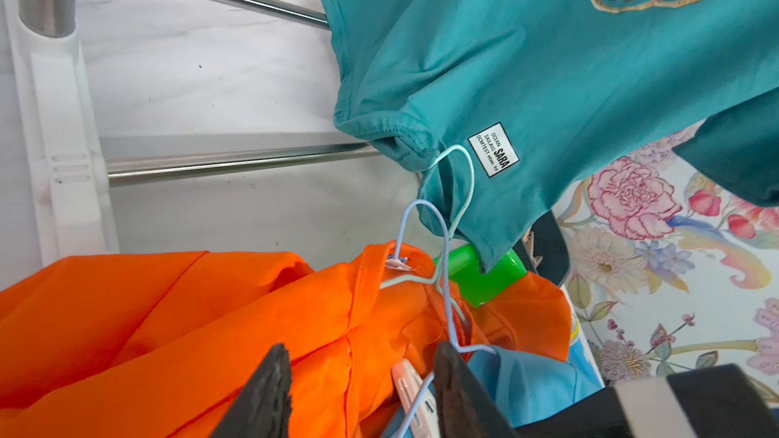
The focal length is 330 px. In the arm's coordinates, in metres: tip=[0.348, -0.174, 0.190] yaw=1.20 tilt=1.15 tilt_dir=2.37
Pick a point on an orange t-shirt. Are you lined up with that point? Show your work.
Orange t-shirt: at (108, 314)
Where the gripper would land, going straight down: (187, 374)
Error right in the picture: about -0.057 m
Error up in the picture: about 0.017 m
Picture right, in the arm's axes = (cos(yaw), sin(yaw)) = (cos(1.20), sin(1.20)) = (0.362, 0.932)
Picture up, in the arm's axes = (-sin(yaw), cos(yaw)) = (-0.932, 0.362)
Move = error right * picture right + error up * picture up = -0.057 * (0.362, 0.932) + 0.017 * (-0.932, 0.362) = (-0.036, -0.047) m
Goal = tip + move = (0.348, -0.174) + (-0.036, -0.047) = (0.312, -0.221) m
Length of the move = sqrt((-0.036)^2 + (-0.047)^2) = 0.059 m
Lined up (within 0.02 m)? 0.059 >= 0.02, so no
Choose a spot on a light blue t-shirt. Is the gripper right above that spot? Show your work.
Light blue t-shirt: at (547, 26)
Where the gripper would land, going straight down: (187, 374)
Error right in the picture: about 0.199 m
Error up in the picture: about 0.271 m
Picture right, in the arm's axes = (cos(yaw), sin(yaw)) = (cos(1.20), sin(1.20)) = (0.362, 0.932)
Picture up, in the arm's axes = (-sin(yaw), cos(yaw)) = (-0.932, 0.362)
Move = error right * picture right + error up * picture up = 0.199 * (0.362, 0.932) + 0.271 * (-0.932, 0.362) = (-0.181, 0.284) m
Goal = tip + move = (0.348, -0.174) + (-0.181, 0.284) = (0.167, 0.110) m
Length of the move = sqrt((-0.181)^2 + 0.284^2) = 0.337 m
Lined up (within 0.02 m)? 0.337 >= 0.02, so no
